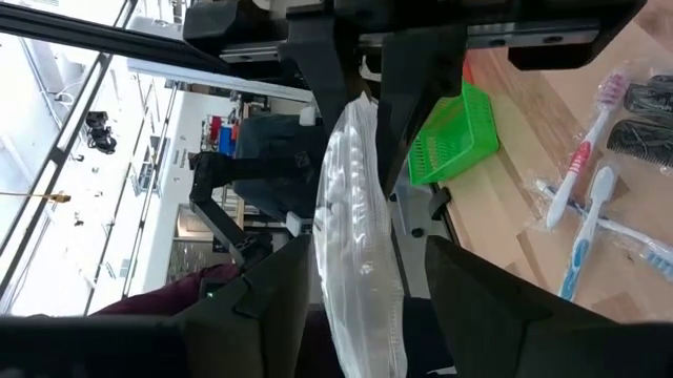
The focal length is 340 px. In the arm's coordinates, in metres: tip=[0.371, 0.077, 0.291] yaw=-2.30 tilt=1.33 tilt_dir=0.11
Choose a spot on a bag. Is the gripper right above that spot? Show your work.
Bag: pixel (359, 200)
Going straight down, the gripper lands at: (369, 248)
Gap right in the picture ~ -0.002 m
Gap up in the picture ~ 0.017 m
Picture right, in the arm's axes = (cos(yaw), sin(yaw)) = (cos(-2.30), sin(-2.30)) = (-0.666, -0.746)
Picture up, in the arm's axes = (-sin(yaw), cos(yaw)) = (0.746, -0.666)
Move = gap right * picture right + gap up * picture up = -0.002 * (-0.666, -0.746) + 0.017 * (0.746, -0.666) = (0.014, -0.010) m
Target = tip + move = (0.371, 0.077) + (0.014, -0.010) = (0.385, 0.067) m
Distance to move = sqrt(0.014**2 + (-0.010)**2) = 0.017 m
Lined up (within 0.02 m)? 0.017 < 0.02, so yes
